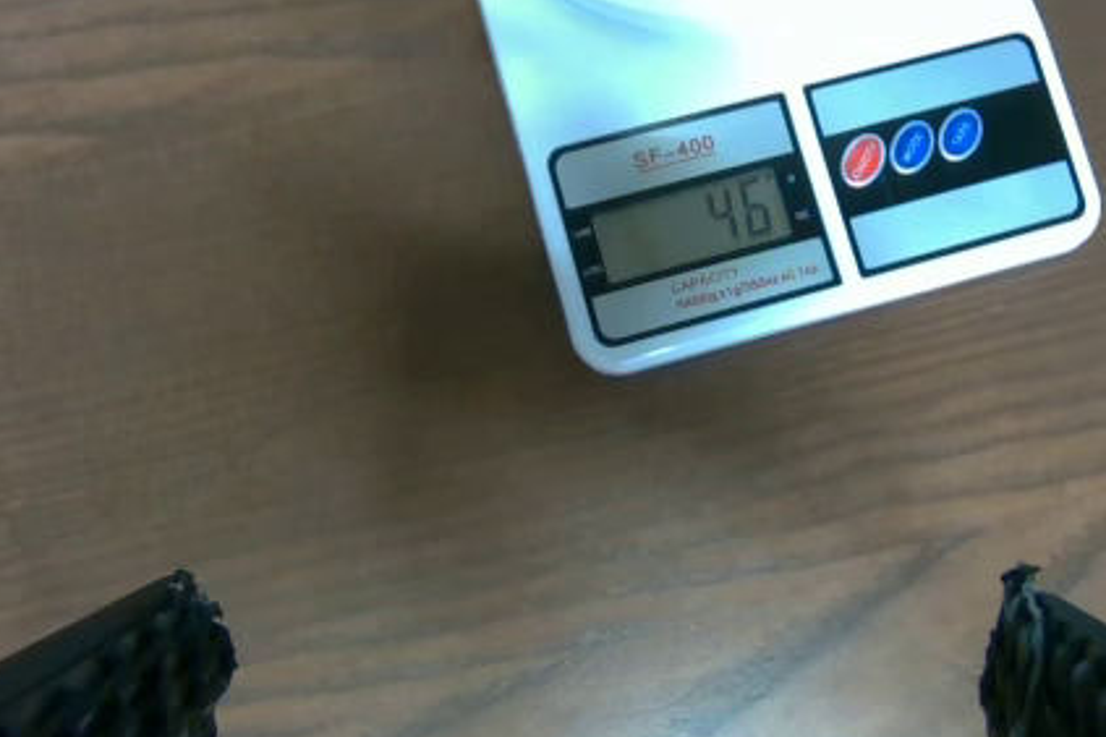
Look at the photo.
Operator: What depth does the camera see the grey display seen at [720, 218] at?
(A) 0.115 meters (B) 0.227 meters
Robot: B
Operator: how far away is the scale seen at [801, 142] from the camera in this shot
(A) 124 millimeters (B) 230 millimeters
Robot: B
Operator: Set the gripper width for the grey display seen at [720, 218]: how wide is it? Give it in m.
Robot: 0.019 meters
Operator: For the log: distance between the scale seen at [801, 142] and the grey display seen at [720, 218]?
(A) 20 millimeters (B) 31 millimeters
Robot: B
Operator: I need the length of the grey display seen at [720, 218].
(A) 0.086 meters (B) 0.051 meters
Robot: B
